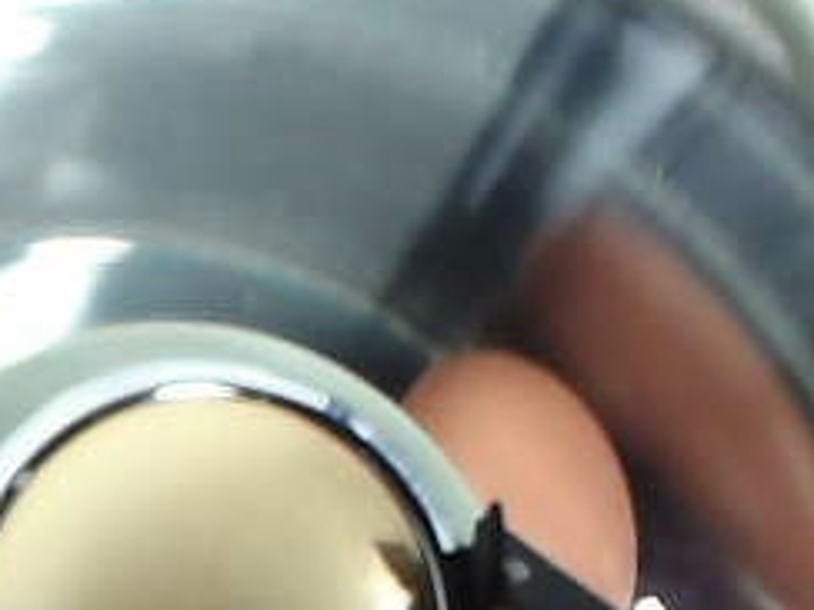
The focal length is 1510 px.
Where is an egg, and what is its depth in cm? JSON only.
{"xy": [535, 455], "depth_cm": 25.1}
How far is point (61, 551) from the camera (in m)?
0.114
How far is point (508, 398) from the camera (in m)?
0.256
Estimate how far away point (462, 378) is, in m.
0.260
